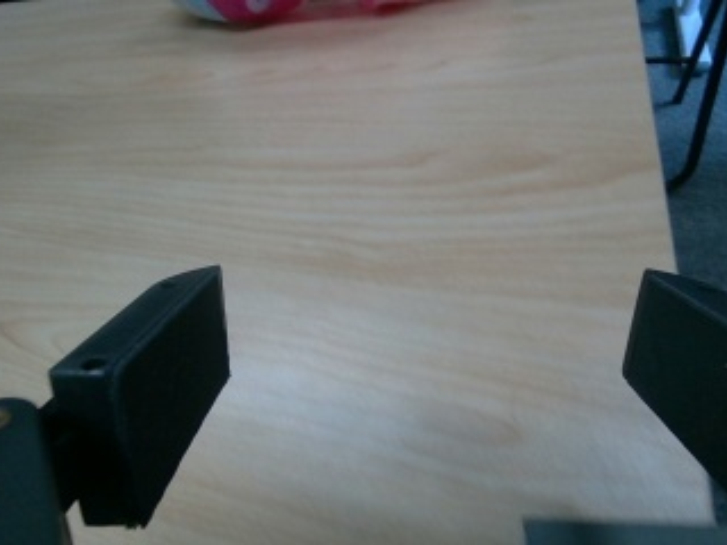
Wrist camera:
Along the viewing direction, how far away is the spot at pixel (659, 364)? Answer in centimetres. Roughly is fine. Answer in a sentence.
The spot at pixel (659, 364) is at a depth of 8 centimetres.
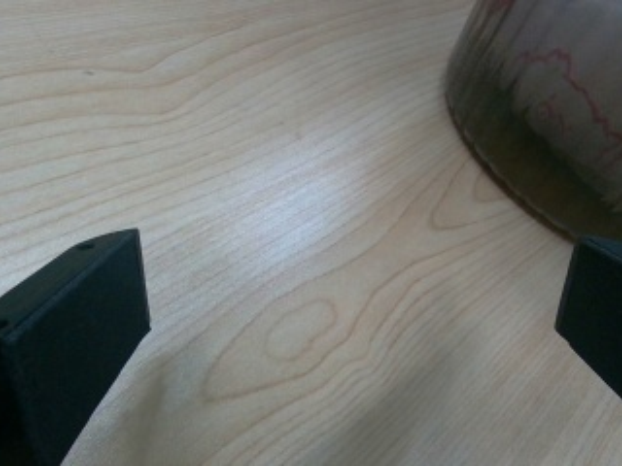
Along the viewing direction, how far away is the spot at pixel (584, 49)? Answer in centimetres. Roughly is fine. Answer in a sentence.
The spot at pixel (584, 49) is at a depth of 13 centimetres.
